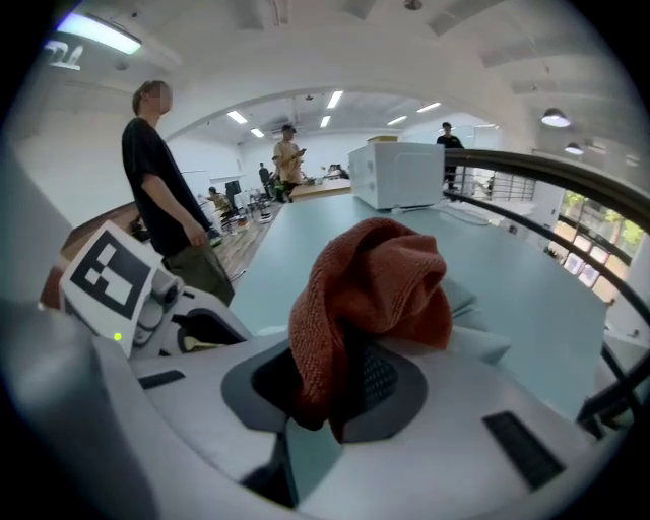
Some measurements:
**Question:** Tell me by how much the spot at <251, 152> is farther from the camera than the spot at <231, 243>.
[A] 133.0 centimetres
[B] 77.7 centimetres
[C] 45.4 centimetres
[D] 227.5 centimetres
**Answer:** D

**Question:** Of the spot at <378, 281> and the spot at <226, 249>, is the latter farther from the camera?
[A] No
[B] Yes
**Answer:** B

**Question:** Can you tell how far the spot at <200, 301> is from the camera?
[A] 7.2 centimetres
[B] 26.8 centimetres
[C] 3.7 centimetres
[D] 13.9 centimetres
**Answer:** D

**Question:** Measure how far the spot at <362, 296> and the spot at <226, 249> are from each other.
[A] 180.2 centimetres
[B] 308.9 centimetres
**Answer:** B

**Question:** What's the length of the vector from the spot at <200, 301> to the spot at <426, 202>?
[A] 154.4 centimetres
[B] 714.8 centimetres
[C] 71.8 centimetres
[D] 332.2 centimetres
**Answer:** C

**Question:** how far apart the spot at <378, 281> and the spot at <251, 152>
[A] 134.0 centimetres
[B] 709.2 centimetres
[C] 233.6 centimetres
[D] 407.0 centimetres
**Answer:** B

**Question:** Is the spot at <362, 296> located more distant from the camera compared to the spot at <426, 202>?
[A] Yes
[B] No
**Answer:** B

